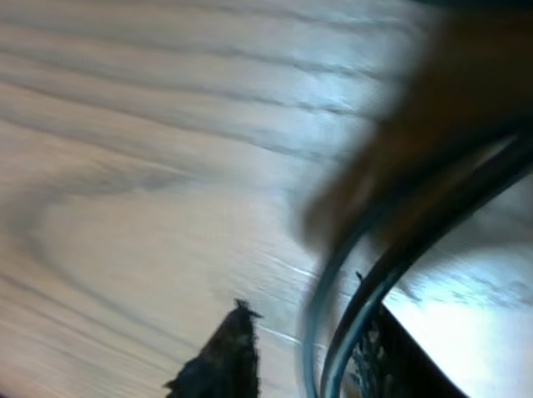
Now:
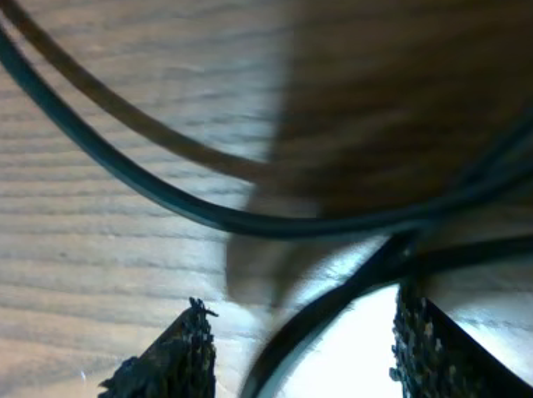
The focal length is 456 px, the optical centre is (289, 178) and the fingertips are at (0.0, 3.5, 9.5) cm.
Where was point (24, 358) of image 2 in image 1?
[78, 162]
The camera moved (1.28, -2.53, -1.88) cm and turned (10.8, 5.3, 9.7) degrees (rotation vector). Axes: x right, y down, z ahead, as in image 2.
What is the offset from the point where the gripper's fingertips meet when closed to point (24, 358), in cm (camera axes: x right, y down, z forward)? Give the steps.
In image 1: (78, 162)
Lens distortion: small
With the camera's turn undone = (78, 162) rotated by (-10.8, -5.3, -9.7) degrees = (28, 292)
Disparity in y = 292 − 358 = -66 px
Pixels from centre = 292 − 178 = 114 px
Depth = (focal length × move down − pixels from centre × move ahead) / disparity = (456 × (-2.53) − 114 × (-1.88)) / (-66) = (-1153.68 − (-214.32)) / (-66) = -939.36 / (-66) = 14.2 cm
Right of the camera ≈ -8.4 cm
Down from the camera ≈ 5.7 cm
Offset = (right, down, depth) − fingertips = (-8.4, 5.7, 14.2) − (0.0, 3.5, 9.5) = (-8.4, 2.2, 4.7) cm
Between the fingers? no
